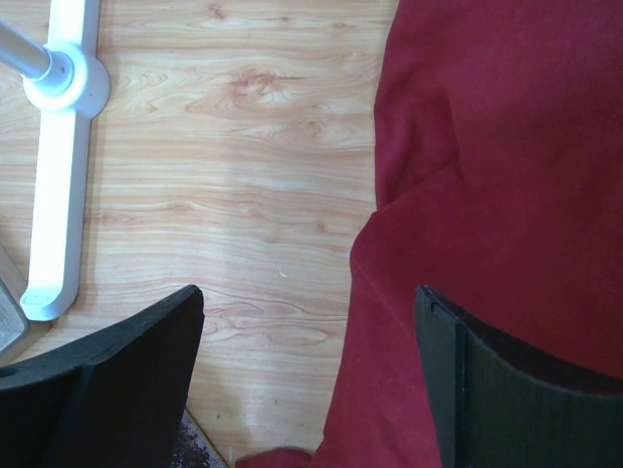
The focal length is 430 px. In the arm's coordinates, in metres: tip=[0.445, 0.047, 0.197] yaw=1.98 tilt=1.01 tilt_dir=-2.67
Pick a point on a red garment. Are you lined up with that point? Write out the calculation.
Red garment: pixel (567, 108)
Going straight down, the gripper lands at: (343, 298)
Gap right in the picture ≈ 0.098 m
Gap up in the picture ≈ 0.071 m
Picture right, in the arm's axes = (cos(yaw), sin(yaw)) = (cos(1.98), sin(1.98)) = (-0.398, 0.917)
Picture up, in the arm's axes = (-sin(yaw), cos(yaw)) = (-0.917, -0.398)
Move = gap right × picture right + gap up × picture up = 0.098 × (-0.398, 0.917) + 0.071 × (-0.917, -0.398) = (-0.104, 0.062) m
Target = tip + move = (0.445, 0.047) + (-0.104, 0.062) = (0.341, 0.109) m
Distance to move = √((-0.104)² + 0.062²) = 0.121 m
Lined up (within 0.02 m)? 0.121 ≥ 0.02, so no
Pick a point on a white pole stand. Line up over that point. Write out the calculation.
White pole stand: pixel (69, 93)
Going straight down, the gripper lands at: (343, 298)
Gap right in the picture ≈ -0.206 m
Gap up in the picture ≈ 0.156 m
Picture right, in the arm's axes = (cos(yaw), sin(yaw)) = (cos(1.98), sin(1.98)) = (-0.398, 0.917)
Picture up, in the arm's axes = (-sin(yaw), cos(yaw)) = (-0.917, -0.398)
Move = gap right × picture right + gap up × picture up = -0.206 × (-0.398, 0.917) + 0.156 × (-0.917, -0.398) = (-0.061, -0.251) m
Target = tip + move = (0.445, 0.047) + (-0.061, -0.251) = (0.384, -0.204) m
Distance to move = √((-0.061)² + (-0.251)²) = 0.258 m
Lined up before moving (within 0.02 m)? 0.258 ≥ 0.02, so no
